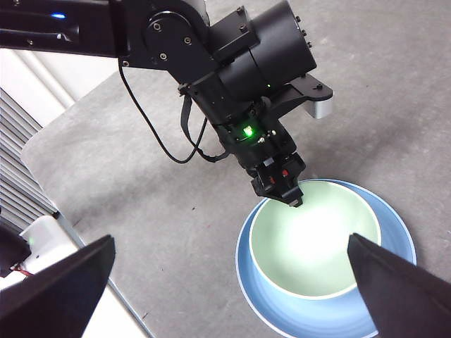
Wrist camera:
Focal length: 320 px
Which way should the end effector shift to line up with the blue plate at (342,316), left or right?
[A] left
[B] right
[B]
What is the up/down distance the TCP must travel in the tool frame to align with the green bowl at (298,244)?
[A] 15.2 cm up
[B] 15.2 cm down
[B]
From where this photo was taken, how far away is the blue plate?
[A] 15.8 cm
[B] 23.2 cm
[C] 34.2 cm
[C]
Given the gripper's current pointing direction, how far ahead of the fingertips is the green bowl?
[A] 13.9 cm
[B] 54.1 cm
[C] 34.4 cm
[D] 21.8 cm
[D]
